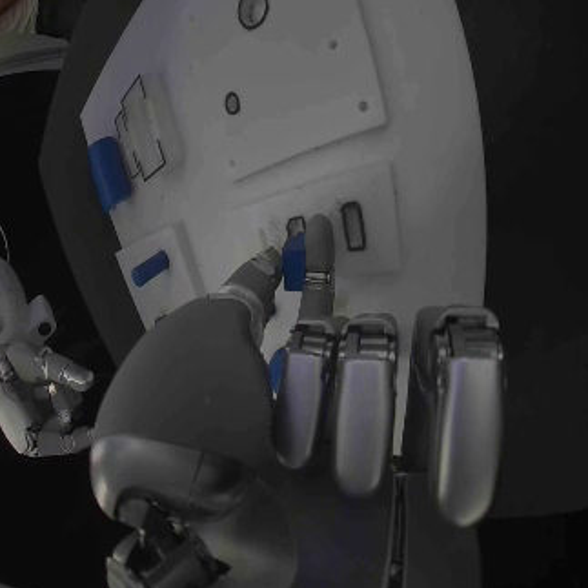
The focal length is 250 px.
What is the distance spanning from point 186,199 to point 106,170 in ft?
0.325

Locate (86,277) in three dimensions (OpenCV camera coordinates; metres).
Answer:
(-0.393, -0.025, 0.366)

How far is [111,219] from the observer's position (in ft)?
0.837

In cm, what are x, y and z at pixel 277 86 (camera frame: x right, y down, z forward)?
(-0.7, -9.6, 12.3)

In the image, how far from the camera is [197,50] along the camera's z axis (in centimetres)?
13.0

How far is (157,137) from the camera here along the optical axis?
160 millimetres

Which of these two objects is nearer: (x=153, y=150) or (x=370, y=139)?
(x=370, y=139)

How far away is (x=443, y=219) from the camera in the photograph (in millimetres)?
125

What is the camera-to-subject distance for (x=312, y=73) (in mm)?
114

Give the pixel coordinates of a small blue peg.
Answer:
(297, 257)

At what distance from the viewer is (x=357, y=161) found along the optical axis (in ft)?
0.433

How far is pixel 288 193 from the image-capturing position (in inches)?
5.85

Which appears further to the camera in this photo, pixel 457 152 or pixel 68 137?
pixel 68 137

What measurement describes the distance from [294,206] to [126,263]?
222 mm

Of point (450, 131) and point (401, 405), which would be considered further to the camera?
point (401, 405)

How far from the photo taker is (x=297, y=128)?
0.130 m

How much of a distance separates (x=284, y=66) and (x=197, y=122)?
0.082 m

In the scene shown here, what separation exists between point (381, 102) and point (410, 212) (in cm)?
5.1
